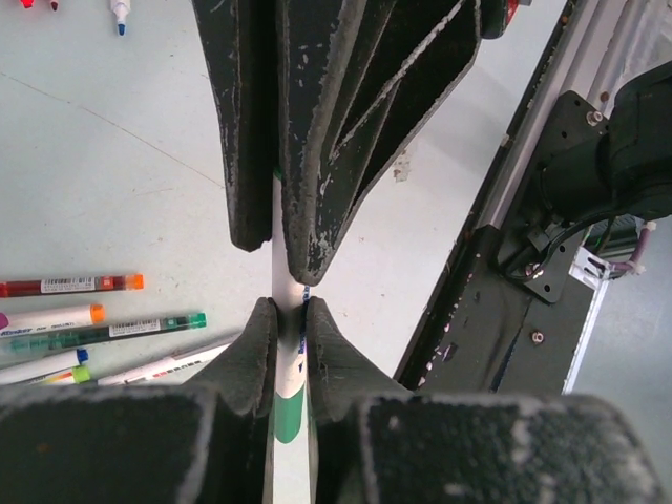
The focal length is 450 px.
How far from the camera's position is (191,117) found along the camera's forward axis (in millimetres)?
314

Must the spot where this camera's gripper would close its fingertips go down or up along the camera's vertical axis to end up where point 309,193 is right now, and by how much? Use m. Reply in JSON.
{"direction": "up", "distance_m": 0.031}

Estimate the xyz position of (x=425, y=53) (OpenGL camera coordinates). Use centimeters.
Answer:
(2.3, 5.2, -12.1)

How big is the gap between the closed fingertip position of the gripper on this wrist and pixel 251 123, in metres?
0.07

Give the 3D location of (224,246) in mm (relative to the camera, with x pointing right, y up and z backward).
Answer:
(-78, 4, -307)

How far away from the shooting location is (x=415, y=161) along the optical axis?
37.7 cm

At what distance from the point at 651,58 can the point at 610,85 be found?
78 millimetres

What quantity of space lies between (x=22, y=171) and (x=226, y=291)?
0.488 ft

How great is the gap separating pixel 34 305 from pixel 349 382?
0.839ft

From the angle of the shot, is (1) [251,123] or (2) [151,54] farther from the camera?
(2) [151,54]

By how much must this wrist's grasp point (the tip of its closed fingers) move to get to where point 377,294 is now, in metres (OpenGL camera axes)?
(0.045, -0.014, -0.195)

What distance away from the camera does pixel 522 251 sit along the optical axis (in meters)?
0.39

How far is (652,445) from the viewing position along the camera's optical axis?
412 millimetres

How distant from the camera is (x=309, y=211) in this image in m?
0.11

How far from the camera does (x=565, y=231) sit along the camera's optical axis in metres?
0.40

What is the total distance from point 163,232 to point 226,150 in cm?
20.7

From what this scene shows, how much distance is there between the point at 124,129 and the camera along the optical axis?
0.967 feet

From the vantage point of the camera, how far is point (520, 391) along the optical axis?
1.211 ft

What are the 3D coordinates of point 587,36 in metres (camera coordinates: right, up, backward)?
(0.254, 0.219, -0.475)

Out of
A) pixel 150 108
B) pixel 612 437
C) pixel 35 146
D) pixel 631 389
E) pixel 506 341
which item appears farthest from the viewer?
pixel 631 389

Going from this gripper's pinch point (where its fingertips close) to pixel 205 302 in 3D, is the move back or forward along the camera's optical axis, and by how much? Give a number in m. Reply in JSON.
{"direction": "forward", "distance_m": 0.148}

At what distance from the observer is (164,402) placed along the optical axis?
34 mm

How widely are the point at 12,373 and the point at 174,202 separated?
140 millimetres

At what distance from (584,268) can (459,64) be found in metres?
0.35

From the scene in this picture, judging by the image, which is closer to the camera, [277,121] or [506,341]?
[277,121]

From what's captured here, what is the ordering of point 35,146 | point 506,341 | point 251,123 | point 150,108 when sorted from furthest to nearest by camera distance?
1. point 506,341
2. point 150,108
3. point 35,146
4. point 251,123

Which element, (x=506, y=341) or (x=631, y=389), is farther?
(x=631, y=389)
